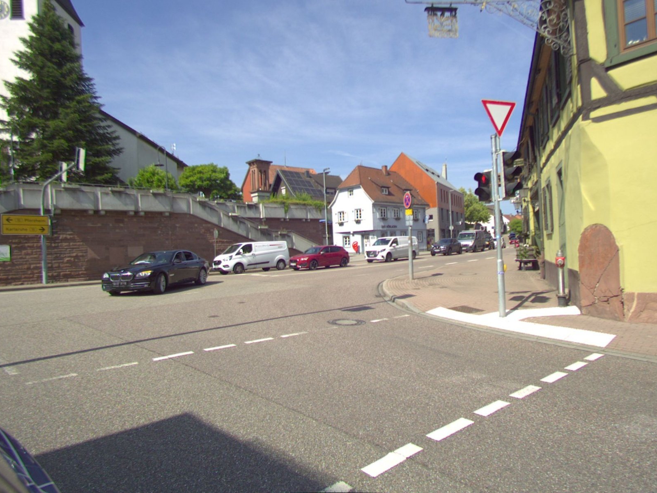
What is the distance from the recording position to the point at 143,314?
9799 millimetres

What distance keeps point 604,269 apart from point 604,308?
697 millimetres

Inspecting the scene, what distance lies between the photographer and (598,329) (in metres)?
6.77

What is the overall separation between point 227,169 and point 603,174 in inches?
1291

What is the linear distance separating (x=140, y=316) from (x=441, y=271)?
15.2 m

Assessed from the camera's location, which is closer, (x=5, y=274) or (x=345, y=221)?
(x=5, y=274)

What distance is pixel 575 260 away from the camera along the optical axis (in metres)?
8.91

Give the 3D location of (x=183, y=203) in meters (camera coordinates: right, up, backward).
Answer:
(-9.83, 2.87, -28.05)

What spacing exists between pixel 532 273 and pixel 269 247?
53.1 ft

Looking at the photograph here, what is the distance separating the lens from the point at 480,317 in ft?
27.7

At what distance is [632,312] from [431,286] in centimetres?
733

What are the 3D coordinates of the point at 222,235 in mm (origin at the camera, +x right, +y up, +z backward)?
(-7748, 794, -30121)

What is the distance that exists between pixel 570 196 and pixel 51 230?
23.8 metres

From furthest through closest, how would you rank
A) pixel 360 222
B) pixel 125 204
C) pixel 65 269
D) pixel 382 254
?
pixel 360 222, pixel 382 254, pixel 125 204, pixel 65 269

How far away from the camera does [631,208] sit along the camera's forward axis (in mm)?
6841

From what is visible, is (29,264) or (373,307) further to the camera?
(29,264)

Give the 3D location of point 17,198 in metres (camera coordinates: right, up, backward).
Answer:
(-15.97, 2.41, -21.43)

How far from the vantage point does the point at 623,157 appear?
6.90m

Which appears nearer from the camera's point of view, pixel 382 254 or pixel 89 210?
pixel 89 210

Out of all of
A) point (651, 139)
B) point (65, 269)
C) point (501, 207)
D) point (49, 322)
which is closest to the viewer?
point (651, 139)

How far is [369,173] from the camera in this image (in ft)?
161

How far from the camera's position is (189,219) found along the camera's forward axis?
2847 cm

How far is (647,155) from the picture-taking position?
668 centimetres
